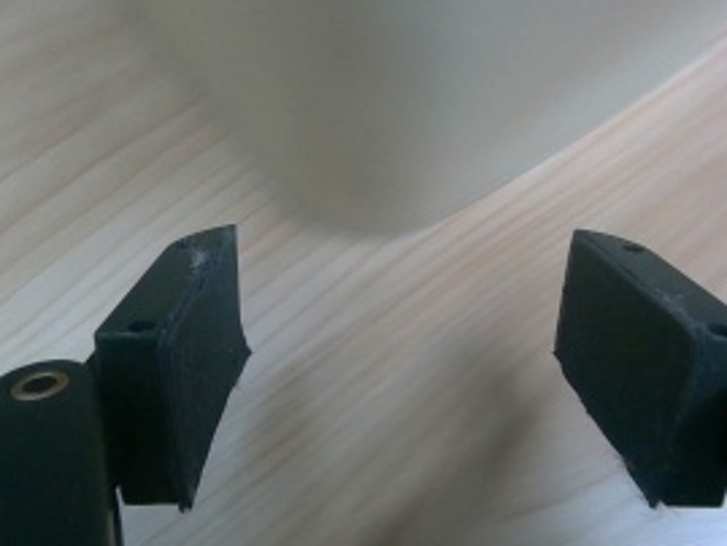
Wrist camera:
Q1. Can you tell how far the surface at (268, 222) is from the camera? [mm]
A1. 137

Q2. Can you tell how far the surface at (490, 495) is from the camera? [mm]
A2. 110

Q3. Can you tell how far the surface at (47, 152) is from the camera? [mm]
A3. 148

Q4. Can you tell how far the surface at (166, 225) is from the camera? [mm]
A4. 137

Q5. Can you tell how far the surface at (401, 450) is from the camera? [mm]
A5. 114

